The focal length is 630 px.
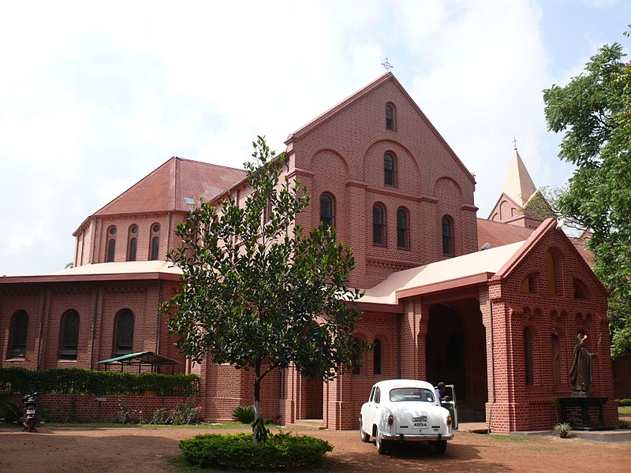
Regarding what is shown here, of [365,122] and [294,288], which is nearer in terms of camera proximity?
[294,288]

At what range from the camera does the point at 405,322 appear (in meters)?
23.7

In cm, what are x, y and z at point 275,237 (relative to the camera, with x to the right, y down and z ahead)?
(-89, 3, 1412)

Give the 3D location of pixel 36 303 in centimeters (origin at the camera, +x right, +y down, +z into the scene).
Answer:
(-1234, 299, 2786)

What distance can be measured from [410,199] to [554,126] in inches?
278

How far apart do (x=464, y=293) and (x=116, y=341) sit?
1517 cm

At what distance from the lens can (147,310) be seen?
2697cm

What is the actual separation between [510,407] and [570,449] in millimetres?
3184

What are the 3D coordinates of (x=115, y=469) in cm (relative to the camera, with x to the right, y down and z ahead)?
(-385, 449, 1212)

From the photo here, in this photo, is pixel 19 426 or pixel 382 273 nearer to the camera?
pixel 19 426

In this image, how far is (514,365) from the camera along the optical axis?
19141mm

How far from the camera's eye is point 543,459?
14078 millimetres

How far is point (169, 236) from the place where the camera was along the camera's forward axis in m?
34.8

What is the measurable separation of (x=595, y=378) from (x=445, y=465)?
1088 centimetres

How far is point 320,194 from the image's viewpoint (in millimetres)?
26656

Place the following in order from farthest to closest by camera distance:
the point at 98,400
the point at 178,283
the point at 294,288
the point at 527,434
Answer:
the point at 178,283 > the point at 98,400 > the point at 527,434 > the point at 294,288

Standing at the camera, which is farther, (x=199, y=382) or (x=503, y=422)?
(x=199, y=382)

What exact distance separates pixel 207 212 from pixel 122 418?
1156cm

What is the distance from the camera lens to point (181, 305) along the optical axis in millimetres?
13266

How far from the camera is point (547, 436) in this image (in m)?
18.4

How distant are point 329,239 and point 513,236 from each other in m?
36.5

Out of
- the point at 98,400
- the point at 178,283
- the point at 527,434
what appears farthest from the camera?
the point at 178,283

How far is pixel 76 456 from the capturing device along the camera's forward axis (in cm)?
1347
